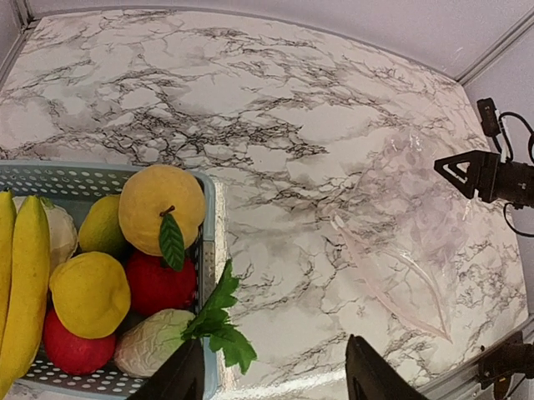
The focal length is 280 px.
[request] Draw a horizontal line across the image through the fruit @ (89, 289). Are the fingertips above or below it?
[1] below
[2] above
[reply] [1] below
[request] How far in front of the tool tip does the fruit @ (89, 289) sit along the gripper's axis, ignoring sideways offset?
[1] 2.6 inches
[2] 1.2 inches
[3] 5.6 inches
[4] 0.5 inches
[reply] [1] 2.6 inches
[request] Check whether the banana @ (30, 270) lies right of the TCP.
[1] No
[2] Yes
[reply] [1] No
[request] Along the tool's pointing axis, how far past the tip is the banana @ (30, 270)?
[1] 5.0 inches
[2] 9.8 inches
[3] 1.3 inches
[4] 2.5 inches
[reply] [4] 2.5 inches
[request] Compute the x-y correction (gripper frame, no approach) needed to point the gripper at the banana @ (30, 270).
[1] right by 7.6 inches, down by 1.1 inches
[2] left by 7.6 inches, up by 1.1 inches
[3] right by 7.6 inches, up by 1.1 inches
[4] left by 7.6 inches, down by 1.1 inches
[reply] [4] left by 7.6 inches, down by 1.1 inches
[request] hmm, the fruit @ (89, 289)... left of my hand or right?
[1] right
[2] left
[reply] [2] left
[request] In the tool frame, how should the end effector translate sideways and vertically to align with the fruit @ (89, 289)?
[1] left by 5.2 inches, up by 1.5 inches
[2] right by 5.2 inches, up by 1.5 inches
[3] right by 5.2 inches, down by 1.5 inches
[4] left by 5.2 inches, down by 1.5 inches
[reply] [4] left by 5.2 inches, down by 1.5 inches
